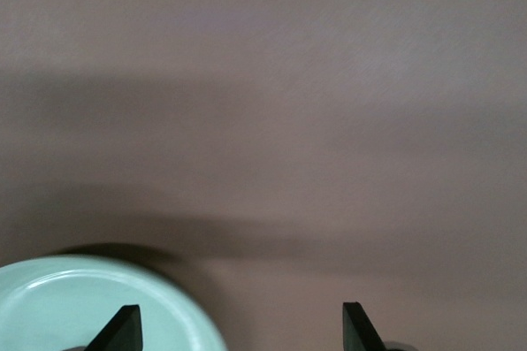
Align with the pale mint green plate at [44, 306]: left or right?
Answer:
For the pale mint green plate at [44, 306], it's left.
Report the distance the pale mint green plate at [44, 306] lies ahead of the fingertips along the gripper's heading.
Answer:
Estimated 6.7 centimetres.
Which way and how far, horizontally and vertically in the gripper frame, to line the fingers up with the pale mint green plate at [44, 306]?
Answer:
To line the gripper up with the pale mint green plate at [44, 306] in its own frame, it should move 14.0 centimetres to the left and 3.2 centimetres down.
